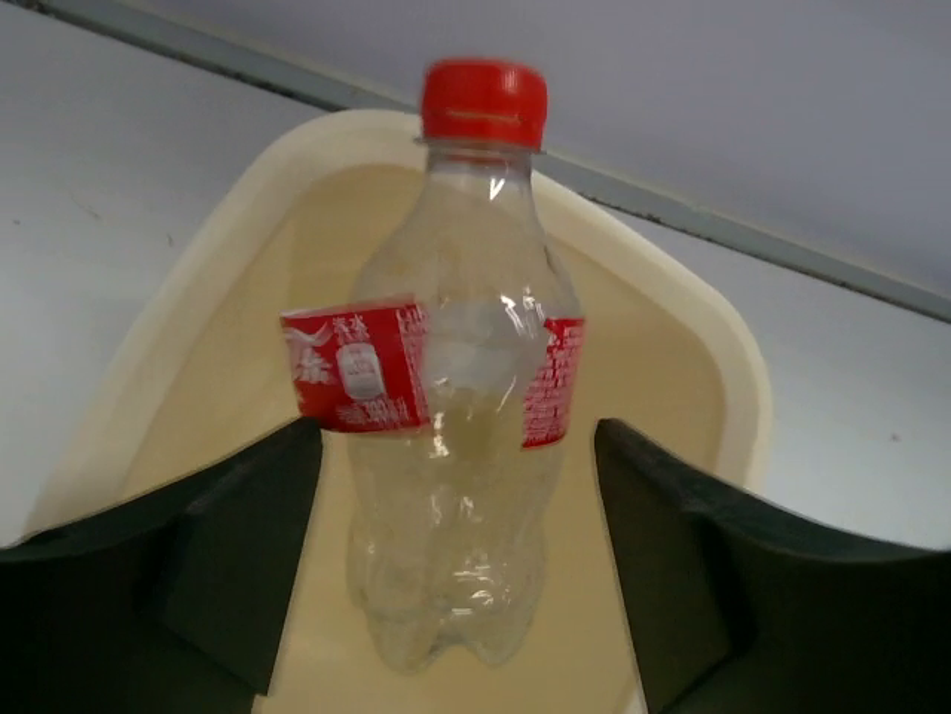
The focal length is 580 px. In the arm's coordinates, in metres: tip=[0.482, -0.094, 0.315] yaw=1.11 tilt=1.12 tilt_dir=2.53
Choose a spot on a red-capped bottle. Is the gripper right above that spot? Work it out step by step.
Red-capped bottle: at (453, 490)
Spot straight below the gripper: (456, 428)
Offset right in the image ≈ 0.001 m
Offset up in the image ≈ -0.015 m
Image right, in the arm's axes = (cos(yaw), sin(yaw)) = (cos(1.11), sin(1.11)) = (0.445, 0.896)
Image up, in the arm's axes = (-sin(yaw), cos(yaw)) = (-0.896, 0.445)
Move = offset right × image right + offset up × image up = 0.001 × (0.445, 0.896) + (-0.015) × (-0.896, 0.445) = (0.014, -0.006) m
New position = tip + move = (0.482, -0.094) + (0.014, -0.006) = (0.496, -0.100) m
Distance to move = √(0.014² + (-0.006)²) = 0.015 m
Lined up (within 0.02 m)? 0.015 < 0.02, so yes
